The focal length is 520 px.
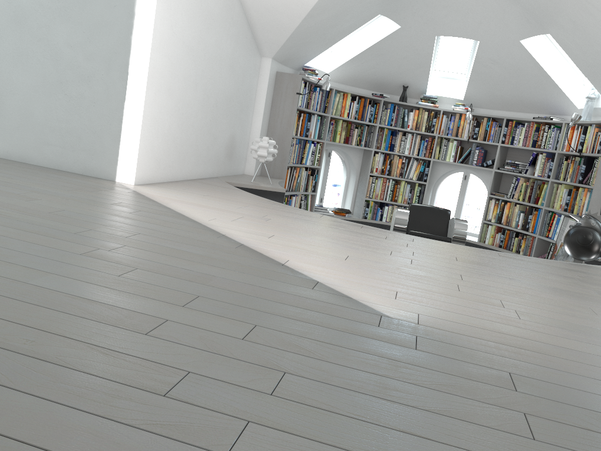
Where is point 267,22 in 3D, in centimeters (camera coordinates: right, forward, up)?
(-37, 574, 207)

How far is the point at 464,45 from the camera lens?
20.0m

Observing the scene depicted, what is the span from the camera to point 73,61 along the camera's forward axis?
13.6 ft

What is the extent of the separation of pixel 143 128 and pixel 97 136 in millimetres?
397

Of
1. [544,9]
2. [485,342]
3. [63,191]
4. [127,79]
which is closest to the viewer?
[485,342]

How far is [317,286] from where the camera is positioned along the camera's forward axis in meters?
2.18

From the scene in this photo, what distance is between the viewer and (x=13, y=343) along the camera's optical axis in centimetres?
126

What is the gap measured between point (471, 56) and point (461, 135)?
1166 mm

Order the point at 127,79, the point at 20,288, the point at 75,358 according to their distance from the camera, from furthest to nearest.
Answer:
1. the point at 127,79
2. the point at 20,288
3. the point at 75,358

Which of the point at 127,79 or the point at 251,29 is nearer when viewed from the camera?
the point at 127,79

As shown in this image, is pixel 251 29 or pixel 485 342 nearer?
pixel 485 342

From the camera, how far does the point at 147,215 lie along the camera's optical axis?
3.04 metres

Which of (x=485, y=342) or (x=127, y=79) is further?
(x=127, y=79)

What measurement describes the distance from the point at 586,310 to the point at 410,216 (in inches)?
152

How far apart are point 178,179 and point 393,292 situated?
3.10m

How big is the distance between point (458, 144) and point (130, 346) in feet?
24.2

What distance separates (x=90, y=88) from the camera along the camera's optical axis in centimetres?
415

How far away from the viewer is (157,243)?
7.99 feet

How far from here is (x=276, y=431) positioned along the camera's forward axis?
42.5 inches

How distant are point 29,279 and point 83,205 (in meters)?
1.40

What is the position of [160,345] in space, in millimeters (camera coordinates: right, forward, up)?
(-373, 1385, -361)

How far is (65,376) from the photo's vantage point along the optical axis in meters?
1.15

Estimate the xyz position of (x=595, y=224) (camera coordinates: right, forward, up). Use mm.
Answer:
(2573, 4539, -123)
